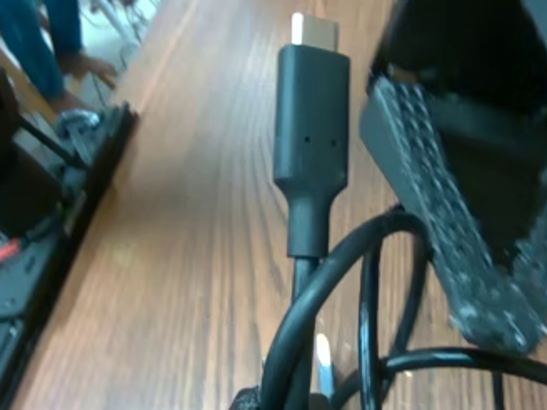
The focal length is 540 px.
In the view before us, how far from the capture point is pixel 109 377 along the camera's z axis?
355 mm

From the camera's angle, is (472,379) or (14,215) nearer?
(472,379)

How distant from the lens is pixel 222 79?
55.5 centimetres

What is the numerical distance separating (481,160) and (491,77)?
0.083 feet

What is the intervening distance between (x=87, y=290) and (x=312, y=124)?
0.36 m

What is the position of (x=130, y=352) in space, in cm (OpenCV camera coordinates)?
(-9.4, 9.8, 36.1)

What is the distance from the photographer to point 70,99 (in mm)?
2090

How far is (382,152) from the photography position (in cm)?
14.5

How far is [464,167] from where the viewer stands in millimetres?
135

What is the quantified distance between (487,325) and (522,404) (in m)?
0.16

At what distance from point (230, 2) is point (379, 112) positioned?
0.57m

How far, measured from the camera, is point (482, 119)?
146 millimetres

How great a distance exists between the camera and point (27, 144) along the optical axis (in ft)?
1.53

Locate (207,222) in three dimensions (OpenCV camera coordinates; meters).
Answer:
(-0.050, 0.014, 0.416)

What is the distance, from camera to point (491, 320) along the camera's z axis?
0.11 meters

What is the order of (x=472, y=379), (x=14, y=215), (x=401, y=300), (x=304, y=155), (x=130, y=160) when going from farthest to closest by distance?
(x=130, y=160), (x=14, y=215), (x=401, y=300), (x=472, y=379), (x=304, y=155)

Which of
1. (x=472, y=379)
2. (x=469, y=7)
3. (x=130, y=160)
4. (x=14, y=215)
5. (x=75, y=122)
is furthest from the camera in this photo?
(x=75, y=122)

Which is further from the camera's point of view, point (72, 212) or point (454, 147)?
point (72, 212)

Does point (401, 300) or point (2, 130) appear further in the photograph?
point (2, 130)

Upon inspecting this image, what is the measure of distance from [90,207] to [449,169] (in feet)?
1.33

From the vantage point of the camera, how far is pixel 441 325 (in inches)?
10.98

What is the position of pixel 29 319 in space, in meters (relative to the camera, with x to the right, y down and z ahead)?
(-0.181, 0.085, 0.406)

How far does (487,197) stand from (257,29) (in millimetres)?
507
